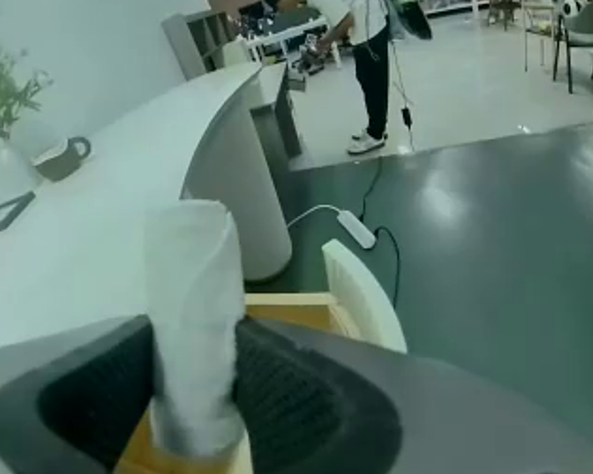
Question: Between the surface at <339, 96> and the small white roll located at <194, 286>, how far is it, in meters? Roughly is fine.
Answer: 3.20 m

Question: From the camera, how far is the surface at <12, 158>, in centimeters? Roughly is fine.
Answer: 38 cm

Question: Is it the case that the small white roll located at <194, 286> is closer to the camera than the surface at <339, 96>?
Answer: yes

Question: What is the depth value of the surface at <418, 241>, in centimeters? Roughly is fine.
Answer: 110 cm

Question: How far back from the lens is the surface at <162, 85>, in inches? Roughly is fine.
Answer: 44 in

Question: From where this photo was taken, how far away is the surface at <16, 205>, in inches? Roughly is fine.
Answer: 14 in

